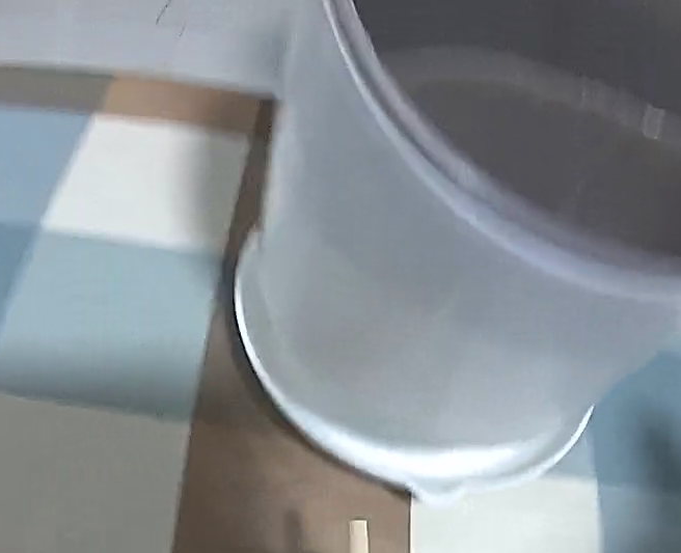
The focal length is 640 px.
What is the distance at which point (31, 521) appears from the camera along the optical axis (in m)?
0.151

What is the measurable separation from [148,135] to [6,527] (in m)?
0.166

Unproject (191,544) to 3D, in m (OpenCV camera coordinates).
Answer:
(-0.041, 0.071, 0.158)

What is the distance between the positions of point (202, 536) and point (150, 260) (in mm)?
99

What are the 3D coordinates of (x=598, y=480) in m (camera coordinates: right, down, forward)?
(0.091, 0.068, 0.202)

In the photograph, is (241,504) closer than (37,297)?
Yes

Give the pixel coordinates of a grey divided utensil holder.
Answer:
(520, 252)

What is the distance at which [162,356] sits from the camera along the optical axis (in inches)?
7.61

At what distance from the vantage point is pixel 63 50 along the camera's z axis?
960 mm

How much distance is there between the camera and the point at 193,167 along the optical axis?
249 mm

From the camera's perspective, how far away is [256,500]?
171 mm

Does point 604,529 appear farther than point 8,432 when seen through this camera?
Yes

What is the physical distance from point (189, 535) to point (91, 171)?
147 mm

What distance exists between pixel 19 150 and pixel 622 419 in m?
0.259

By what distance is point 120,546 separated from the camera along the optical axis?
0.501ft

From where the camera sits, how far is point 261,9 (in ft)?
3.814

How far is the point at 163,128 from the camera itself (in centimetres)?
26.0

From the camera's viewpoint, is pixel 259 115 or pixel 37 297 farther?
pixel 259 115
